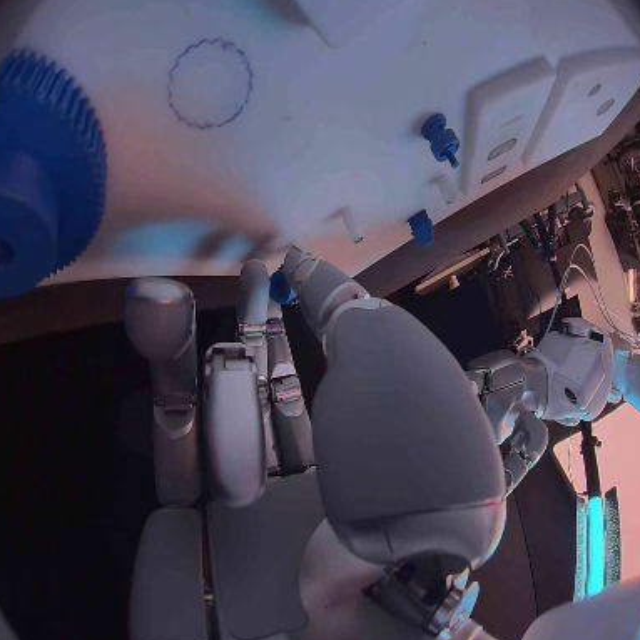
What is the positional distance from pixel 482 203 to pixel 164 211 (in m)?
0.32

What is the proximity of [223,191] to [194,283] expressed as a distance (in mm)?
72

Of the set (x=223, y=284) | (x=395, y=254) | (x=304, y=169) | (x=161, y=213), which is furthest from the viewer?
(x=395, y=254)

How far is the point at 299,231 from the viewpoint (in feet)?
0.47

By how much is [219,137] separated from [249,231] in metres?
0.06

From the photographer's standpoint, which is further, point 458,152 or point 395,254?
point 395,254

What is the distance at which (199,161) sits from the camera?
66mm

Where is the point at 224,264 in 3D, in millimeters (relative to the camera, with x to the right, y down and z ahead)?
(-61, -29, 138)

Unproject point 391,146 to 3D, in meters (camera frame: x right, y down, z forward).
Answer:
(0.037, -0.073, 0.101)

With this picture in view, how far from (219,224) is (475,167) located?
17.1 cm

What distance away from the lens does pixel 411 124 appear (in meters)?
0.09

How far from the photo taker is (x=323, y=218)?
0.14m

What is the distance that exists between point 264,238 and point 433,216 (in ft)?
0.60

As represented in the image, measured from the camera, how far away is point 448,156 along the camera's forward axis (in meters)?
0.09

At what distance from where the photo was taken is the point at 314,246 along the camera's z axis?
0.573ft

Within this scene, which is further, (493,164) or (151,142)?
(493,164)

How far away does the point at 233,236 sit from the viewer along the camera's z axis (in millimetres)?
116

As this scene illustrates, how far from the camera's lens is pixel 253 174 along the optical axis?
0.09 m

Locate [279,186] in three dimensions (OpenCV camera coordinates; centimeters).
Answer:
(-1.9, -5.1, 9.9)

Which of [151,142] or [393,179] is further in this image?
[393,179]

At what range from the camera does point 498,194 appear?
223 mm

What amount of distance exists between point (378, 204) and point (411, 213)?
56 mm

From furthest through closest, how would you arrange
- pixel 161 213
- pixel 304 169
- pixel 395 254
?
1. pixel 395 254
2. pixel 304 169
3. pixel 161 213
